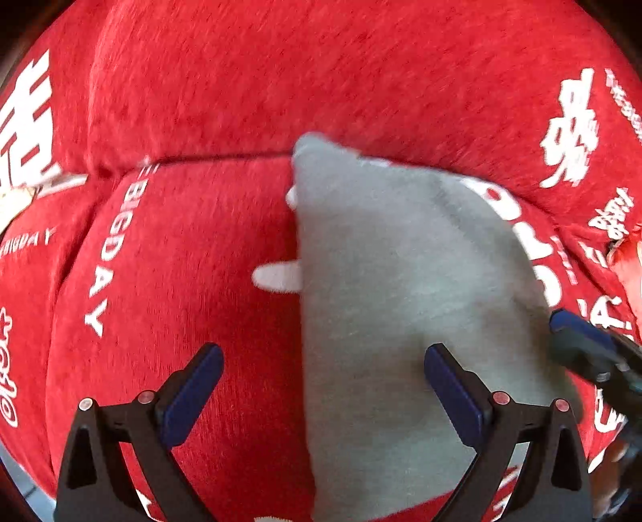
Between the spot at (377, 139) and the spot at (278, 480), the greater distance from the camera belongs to the spot at (377, 139).
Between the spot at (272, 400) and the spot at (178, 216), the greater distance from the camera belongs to the spot at (178, 216).
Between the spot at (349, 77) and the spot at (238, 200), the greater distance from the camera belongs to the spot at (238, 200).
